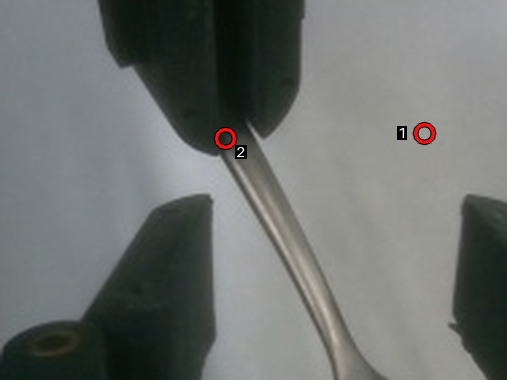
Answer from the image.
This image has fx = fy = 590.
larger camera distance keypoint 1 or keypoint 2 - keypoint 1
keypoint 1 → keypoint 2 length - 10.1 centimeters
